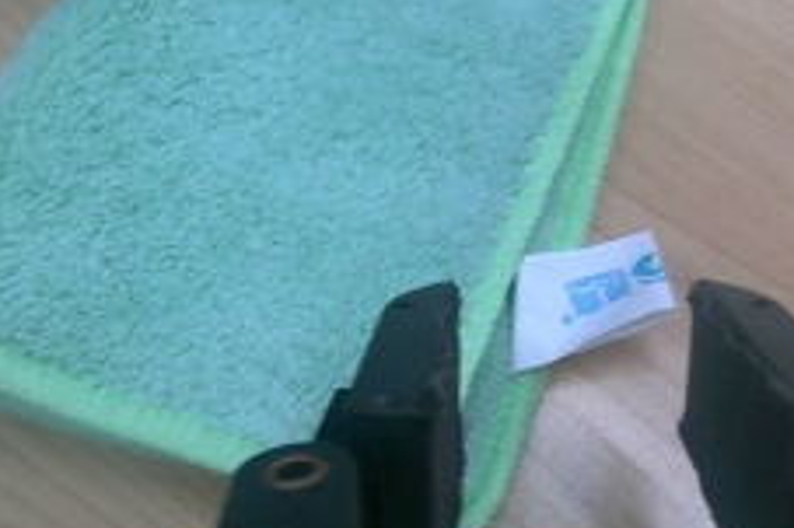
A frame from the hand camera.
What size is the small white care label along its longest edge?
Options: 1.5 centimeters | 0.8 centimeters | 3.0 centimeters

3.0 centimeters

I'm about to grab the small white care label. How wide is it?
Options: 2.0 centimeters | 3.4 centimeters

2.0 centimeters

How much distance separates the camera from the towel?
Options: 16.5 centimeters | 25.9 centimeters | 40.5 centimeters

16.5 centimeters

